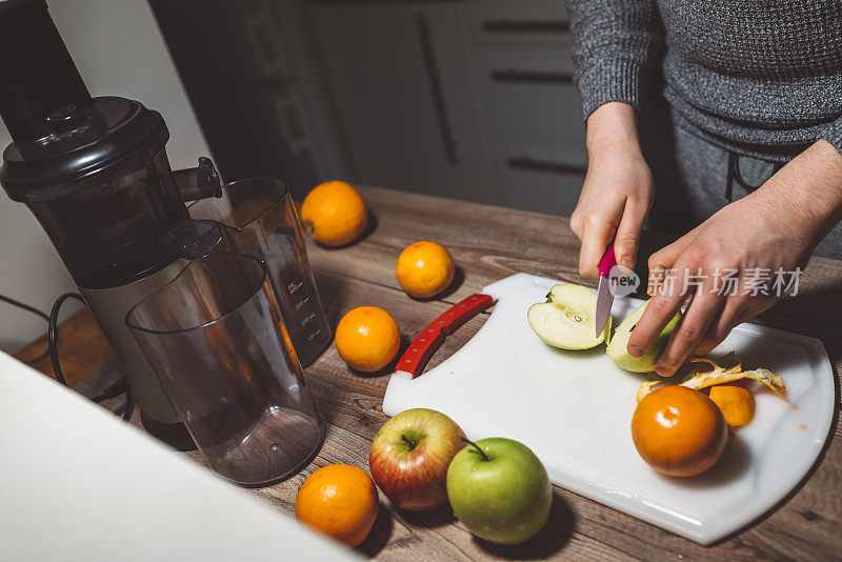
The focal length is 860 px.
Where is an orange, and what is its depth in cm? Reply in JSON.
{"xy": [679, 430], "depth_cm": 56.6}
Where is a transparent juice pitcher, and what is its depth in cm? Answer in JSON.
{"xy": [231, 367], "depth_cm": 63.4}
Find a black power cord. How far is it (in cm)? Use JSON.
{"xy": [57, 364], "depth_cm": 74.3}
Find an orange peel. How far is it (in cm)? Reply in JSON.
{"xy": [716, 377], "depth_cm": 63.9}
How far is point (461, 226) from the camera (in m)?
0.946
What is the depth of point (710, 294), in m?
0.609
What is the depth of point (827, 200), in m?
0.641
